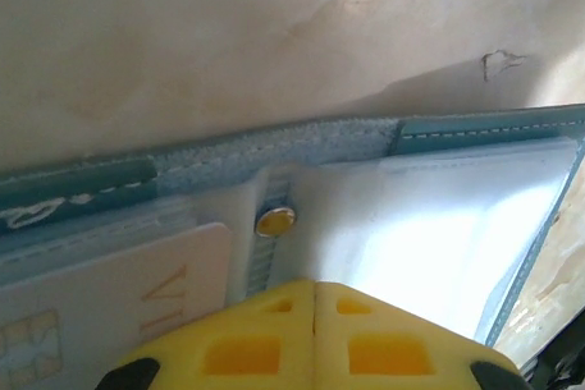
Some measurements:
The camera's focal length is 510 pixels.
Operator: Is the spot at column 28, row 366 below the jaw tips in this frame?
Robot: yes
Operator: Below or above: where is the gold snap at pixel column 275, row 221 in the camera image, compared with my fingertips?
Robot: above
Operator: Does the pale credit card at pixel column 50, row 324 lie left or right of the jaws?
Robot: left
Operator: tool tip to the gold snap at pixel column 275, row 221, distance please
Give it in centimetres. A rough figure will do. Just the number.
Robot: 2
